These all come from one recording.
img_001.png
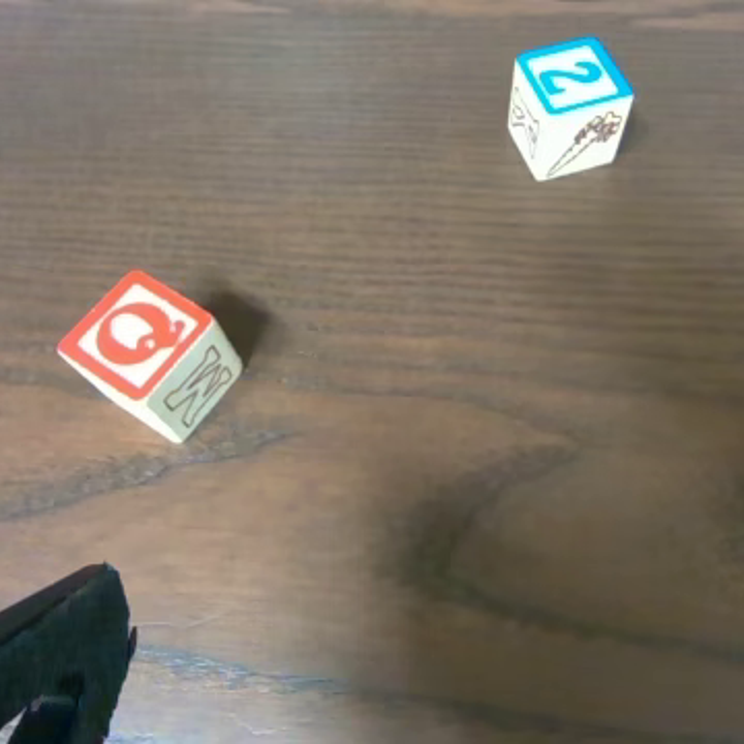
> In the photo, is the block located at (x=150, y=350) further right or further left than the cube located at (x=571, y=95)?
left
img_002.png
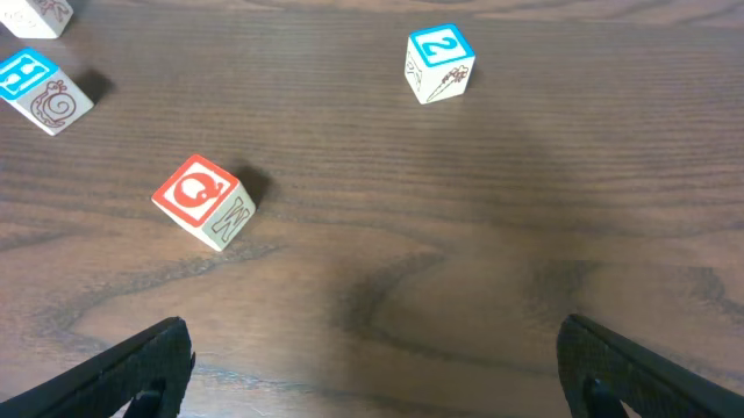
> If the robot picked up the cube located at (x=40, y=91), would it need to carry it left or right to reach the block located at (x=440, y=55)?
right
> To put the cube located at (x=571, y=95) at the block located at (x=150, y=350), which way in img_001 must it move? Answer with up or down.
down
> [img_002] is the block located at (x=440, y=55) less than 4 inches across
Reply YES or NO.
YES
